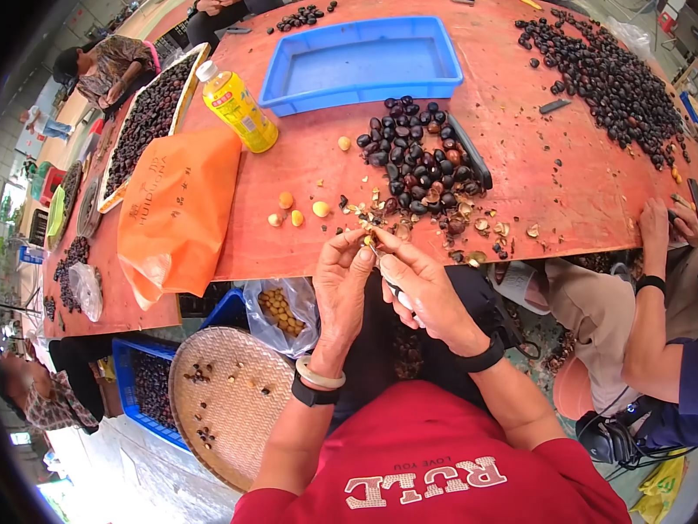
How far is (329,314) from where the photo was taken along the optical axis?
296 millimetres

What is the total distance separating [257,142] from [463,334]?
437mm

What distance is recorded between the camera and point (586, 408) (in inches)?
17.21

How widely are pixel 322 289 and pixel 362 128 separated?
288mm

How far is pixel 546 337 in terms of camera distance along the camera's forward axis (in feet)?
2.109

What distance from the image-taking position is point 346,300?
0.955 feet

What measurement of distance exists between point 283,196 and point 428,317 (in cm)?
28.9

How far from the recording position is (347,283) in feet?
0.978

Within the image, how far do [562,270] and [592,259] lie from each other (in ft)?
1.475

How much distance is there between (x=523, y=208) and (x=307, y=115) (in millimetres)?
418

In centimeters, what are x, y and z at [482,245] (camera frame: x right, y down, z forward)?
(19.1, -2.4, 35.2)

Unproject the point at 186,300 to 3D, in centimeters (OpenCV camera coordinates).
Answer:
(-46.8, 10.9, 66.2)

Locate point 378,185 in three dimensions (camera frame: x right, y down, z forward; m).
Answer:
(0.044, -0.118, 0.399)

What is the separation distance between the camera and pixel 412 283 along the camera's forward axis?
0.855 ft

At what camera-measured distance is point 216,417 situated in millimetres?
666

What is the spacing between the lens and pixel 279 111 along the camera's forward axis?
0.442 meters

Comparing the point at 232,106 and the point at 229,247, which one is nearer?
the point at 232,106

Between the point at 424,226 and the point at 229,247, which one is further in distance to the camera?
the point at 229,247

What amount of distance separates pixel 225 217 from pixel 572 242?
1.931 ft

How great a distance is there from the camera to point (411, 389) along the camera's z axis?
37.8 centimetres
